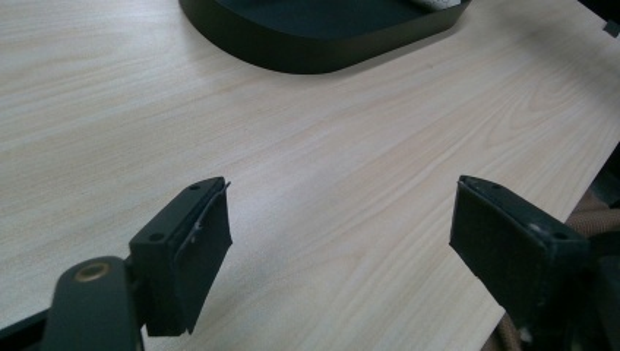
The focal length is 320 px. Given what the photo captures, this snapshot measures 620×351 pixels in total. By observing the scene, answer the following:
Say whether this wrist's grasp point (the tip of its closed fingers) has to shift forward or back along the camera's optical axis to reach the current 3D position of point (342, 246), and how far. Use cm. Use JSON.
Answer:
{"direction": "forward", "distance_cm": 4.7}

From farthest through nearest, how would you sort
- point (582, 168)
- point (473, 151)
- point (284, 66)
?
point (582, 168) → point (473, 151) → point (284, 66)

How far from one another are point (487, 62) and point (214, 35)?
24.7cm

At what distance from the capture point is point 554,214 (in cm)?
21.7

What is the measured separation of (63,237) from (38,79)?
0.288 ft

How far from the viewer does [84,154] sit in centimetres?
14.7

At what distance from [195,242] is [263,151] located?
0.107 metres

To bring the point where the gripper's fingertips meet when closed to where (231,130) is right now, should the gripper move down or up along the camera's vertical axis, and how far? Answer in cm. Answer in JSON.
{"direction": "up", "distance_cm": 3.2}

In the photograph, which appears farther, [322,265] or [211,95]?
[211,95]

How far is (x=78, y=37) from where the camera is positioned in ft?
0.582

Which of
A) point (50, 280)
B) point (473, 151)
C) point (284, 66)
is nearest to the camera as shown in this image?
point (50, 280)

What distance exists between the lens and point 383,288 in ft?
0.512

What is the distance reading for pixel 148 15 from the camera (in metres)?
0.201

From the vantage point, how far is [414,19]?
0.241 metres

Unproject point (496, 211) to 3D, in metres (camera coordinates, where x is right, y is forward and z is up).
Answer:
(0.047, 0.080, -0.009)

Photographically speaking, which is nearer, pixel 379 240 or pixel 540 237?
pixel 540 237

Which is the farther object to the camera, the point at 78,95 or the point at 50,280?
the point at 78,95

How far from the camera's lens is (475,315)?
16.3cm

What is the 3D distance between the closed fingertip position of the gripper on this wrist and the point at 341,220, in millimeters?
57

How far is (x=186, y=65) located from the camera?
7.47 inches

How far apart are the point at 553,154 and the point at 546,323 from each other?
0.777 feet

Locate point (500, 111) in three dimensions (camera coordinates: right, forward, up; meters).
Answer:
(0.157, 0.260, 0.053)

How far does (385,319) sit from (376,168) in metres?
0.084

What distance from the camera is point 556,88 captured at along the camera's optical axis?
31.0 cm

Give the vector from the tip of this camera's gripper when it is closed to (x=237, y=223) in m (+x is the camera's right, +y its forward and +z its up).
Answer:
(-0.044, 0.038, -0.015)

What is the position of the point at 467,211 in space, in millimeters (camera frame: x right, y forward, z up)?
(46, 93, -10)

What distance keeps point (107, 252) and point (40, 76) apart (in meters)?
0.102
